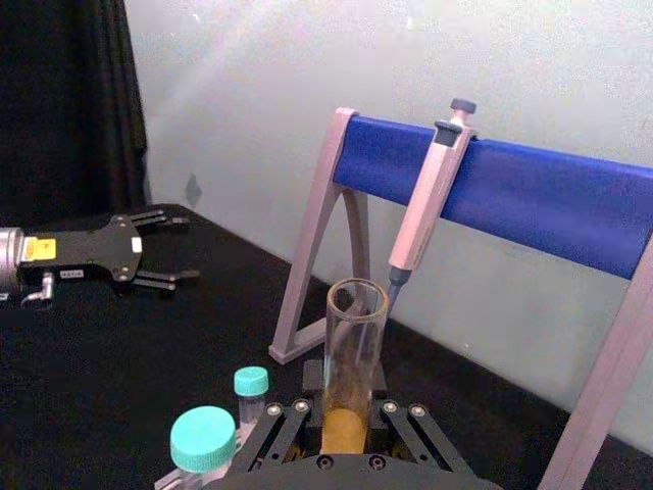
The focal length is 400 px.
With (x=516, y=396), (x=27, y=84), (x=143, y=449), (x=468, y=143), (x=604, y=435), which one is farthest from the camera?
(x=27, y=84)

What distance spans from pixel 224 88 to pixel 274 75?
0.13 m

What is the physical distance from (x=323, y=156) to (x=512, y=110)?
186 mm

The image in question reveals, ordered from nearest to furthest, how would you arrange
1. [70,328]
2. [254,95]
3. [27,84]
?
1. [70,328]
2. [254,95]
3. [27,84]

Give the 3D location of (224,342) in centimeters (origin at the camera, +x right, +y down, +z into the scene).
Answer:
(-11.8, 11.5, 47.7)

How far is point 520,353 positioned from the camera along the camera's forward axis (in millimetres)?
438

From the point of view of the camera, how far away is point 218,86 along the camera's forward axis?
69.2 cm

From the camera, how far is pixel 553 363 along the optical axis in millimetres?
416

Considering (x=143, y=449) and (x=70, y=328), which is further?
(x=70, y=328)

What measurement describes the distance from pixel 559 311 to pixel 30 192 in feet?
3.20

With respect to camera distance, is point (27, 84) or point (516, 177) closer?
point (516, 177)

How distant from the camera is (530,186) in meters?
0.28

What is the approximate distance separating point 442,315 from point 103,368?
1.278 feet

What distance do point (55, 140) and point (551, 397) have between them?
3.245 feet

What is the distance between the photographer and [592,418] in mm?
255

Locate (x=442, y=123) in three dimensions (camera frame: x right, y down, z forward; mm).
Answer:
(84, -87, 284)

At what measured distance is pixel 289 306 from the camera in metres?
0.43

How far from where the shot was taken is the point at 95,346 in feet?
1.49

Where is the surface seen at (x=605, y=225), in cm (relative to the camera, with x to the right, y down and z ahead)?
(17.8, -1.3, 25.2)

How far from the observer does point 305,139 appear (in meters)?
0.58

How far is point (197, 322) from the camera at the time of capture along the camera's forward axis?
1.670 ft

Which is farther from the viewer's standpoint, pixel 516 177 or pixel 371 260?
pixel 371 260

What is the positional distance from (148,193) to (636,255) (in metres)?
0.99
